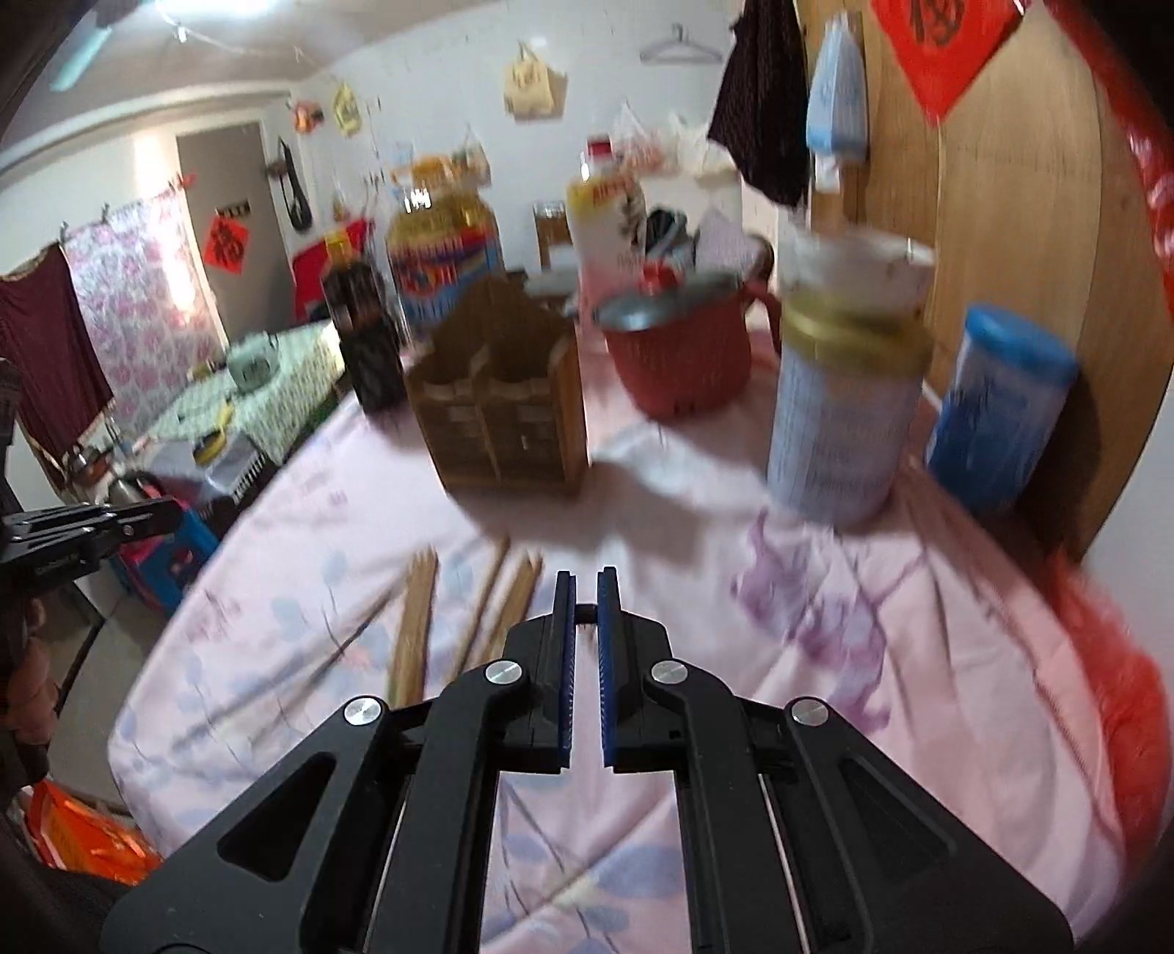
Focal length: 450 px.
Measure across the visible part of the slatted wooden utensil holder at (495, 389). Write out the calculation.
Real size ≈ 19.1 cm
Opposite edges: (484, 279), (503, 487)
Apparent size = √((503 − 484)² + (487 − 279)²) = 209 px
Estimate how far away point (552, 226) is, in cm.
229.7
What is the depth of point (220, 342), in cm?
190.9
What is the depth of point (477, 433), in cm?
39.0
